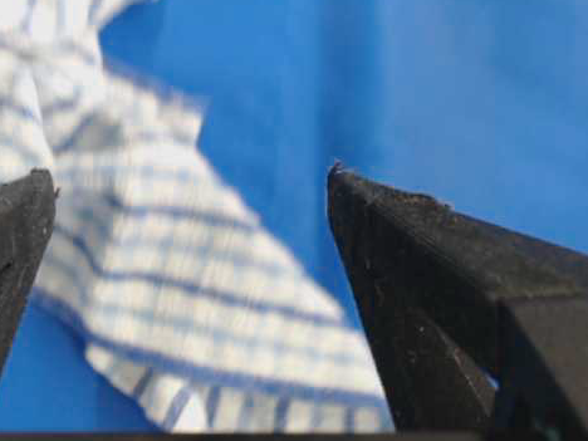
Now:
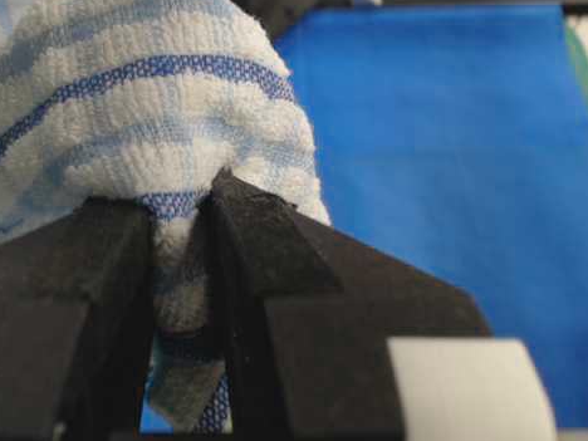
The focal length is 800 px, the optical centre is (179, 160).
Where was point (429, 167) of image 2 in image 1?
out of view
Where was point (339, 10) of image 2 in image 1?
out of view
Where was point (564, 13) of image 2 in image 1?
out of view
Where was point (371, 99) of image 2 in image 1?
out of view
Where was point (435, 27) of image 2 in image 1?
out of view
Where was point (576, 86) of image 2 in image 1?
out of view
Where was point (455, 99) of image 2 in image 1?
out of view
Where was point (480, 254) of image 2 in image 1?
on the gripper
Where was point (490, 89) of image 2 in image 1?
out of view
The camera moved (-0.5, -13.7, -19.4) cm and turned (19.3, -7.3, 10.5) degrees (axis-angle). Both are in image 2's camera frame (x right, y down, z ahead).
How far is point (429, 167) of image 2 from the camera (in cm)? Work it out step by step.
Match in image 1: out of view, so can't triangulate
Depth ≈ 67.1 cm
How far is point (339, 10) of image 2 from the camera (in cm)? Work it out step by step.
Match in image 1: out of view, so can't triangulate
Depth ≈ 78.5 cm
